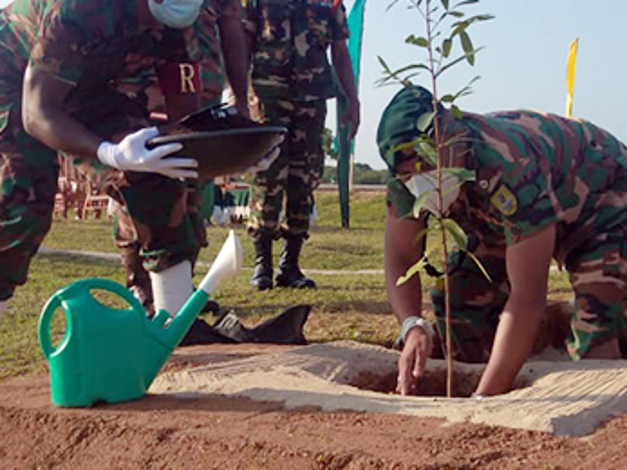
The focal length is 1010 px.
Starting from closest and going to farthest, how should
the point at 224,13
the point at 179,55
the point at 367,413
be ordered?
the point at 367,413 → the point at 179,55 → the point at 224,13

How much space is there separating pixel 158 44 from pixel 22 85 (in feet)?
1.62

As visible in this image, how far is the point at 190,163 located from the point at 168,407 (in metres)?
0.75

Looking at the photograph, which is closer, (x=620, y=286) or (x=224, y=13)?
(x=620, y=286)

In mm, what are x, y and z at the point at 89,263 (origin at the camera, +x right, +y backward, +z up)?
(-1789, -8374, -225)

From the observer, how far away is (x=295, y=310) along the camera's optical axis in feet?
13.6

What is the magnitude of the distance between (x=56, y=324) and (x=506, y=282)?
257cm

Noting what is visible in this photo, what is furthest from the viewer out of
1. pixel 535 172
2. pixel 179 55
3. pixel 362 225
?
pixel 362 225

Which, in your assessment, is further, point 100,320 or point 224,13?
point 224,13

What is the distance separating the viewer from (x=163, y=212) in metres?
3.77

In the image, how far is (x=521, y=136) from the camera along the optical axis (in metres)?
3.26

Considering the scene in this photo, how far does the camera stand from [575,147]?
360 cm

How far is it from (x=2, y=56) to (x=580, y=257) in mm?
2238

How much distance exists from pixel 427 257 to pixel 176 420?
0.94 m

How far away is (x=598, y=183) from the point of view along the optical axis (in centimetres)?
370

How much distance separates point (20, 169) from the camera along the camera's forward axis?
140 inches

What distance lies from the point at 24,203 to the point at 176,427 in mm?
1316

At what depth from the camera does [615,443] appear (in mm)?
2227

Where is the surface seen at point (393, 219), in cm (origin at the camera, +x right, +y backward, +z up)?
(28, -352, 5)

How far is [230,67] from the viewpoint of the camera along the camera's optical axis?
4696 millimetres

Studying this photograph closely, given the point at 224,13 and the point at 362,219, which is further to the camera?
the point at 362,219

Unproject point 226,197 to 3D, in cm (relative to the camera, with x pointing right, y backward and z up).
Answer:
(-142, -1701, 62)

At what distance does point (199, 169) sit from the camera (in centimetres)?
320
